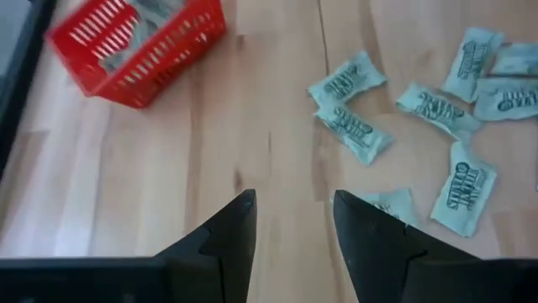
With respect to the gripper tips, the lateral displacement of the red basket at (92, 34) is 19.9 centimetres to the left.
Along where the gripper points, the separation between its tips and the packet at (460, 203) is 5.5 centimetres.
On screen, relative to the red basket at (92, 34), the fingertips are lower.
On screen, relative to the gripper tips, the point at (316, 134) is higher.
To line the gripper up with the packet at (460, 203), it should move 11.0 centimetres to the right and 3.3 centimetres down.
